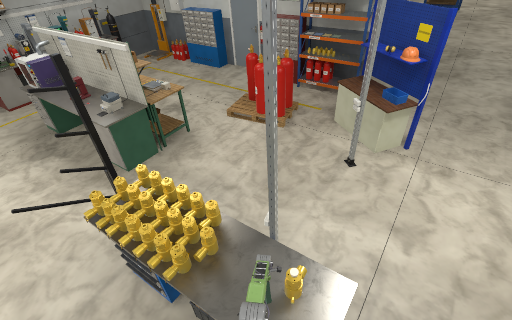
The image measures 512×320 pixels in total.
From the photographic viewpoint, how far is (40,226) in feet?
11.677

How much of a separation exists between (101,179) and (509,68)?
9077mm

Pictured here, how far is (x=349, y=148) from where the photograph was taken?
14.813 ft

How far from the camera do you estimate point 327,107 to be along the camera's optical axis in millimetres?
5635

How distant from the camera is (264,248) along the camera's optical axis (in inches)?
84.18

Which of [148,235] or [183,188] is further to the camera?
[183,188]

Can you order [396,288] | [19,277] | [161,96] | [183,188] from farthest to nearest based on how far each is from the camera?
1. [161,96]
2. [19,277]
3. [396,288]
4. [183,188]

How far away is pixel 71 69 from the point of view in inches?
196.68

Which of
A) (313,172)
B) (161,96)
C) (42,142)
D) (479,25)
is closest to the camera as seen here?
(313,172)

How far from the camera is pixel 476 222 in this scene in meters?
3.258

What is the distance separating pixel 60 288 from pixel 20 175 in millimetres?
2523

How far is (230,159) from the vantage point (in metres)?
4.451

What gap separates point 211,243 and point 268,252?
0.434 meters

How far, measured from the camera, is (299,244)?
314.9 cm

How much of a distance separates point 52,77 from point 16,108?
97.32 inches

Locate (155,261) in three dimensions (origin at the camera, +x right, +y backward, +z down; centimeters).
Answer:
(-71.0, -198.0, 71.7)

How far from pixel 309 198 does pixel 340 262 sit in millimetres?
958

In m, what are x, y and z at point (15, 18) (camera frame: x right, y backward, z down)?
(-5.412, -6.304, -3.184)

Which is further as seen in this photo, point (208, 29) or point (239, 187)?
point (208, 29)

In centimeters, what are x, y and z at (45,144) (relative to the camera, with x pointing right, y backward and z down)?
(-382.6, -509.1, -28.2)

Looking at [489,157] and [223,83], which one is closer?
[489,157]

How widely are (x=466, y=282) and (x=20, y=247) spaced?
15.975 feet

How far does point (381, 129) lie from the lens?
4.103 m
